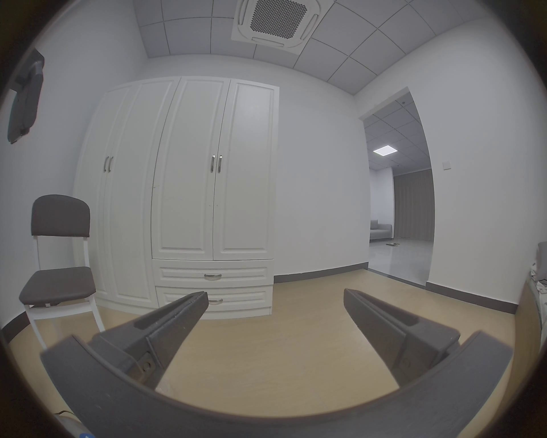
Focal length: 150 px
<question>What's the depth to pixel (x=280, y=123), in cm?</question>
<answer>About 153.7 cm.</answer>
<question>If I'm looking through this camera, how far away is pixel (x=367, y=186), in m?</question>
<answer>About 1.999 m.</answer>
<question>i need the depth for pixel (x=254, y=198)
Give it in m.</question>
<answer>About 0.934 m.</answer>
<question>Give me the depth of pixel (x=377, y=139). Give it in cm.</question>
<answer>About 326.3 cm.</answer>
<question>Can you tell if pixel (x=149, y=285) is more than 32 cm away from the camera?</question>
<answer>Yep.</answer>
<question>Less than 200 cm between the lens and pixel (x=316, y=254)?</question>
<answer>Yep.</answer>
